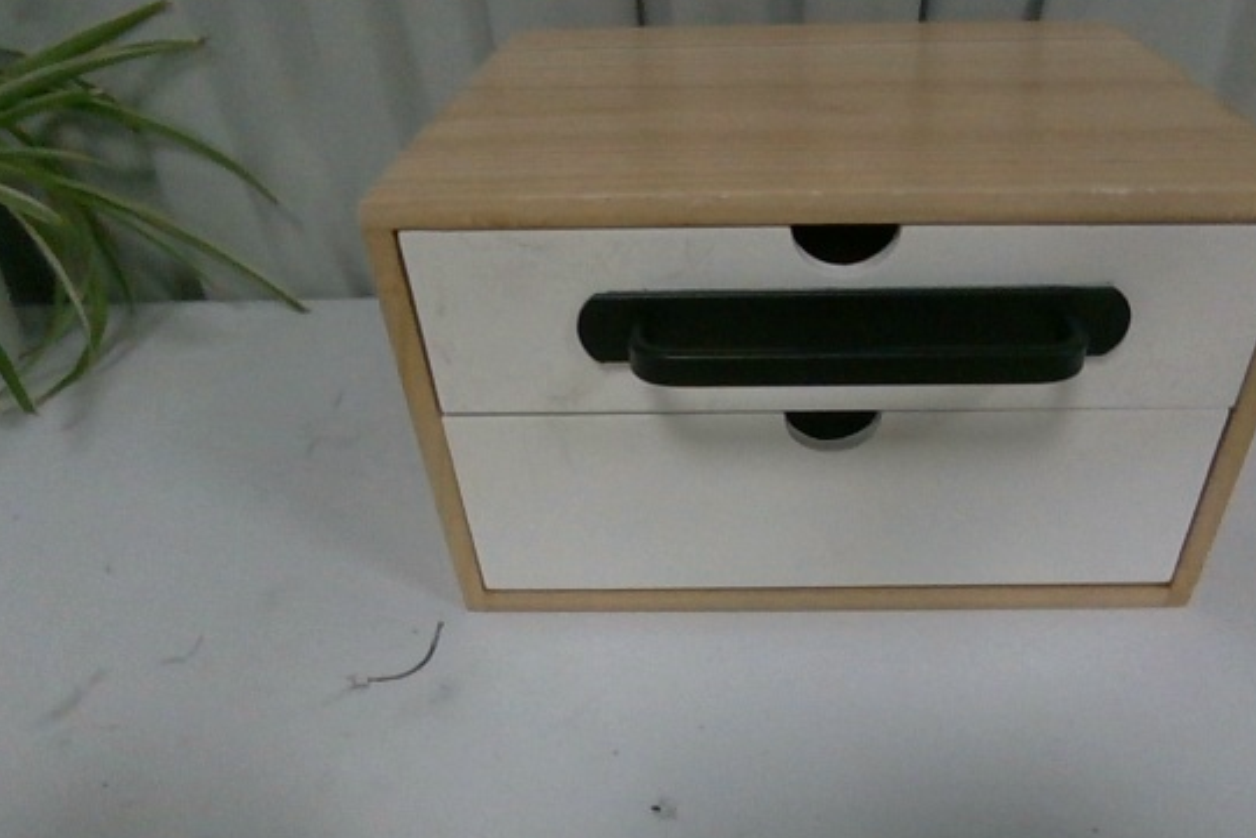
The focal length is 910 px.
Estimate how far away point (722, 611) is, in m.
0.42
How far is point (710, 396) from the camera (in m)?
0.36
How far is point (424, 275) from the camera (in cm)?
33.5
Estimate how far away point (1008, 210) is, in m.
0.32
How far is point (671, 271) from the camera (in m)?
0.33
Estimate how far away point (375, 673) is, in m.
0.43
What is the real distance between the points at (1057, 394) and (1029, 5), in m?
0.32
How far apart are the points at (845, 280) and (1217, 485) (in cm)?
19.4
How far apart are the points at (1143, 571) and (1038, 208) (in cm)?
18.9
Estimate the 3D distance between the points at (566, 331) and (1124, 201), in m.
0.21
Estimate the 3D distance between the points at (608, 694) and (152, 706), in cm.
19.7
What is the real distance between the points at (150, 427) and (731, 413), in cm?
41.4
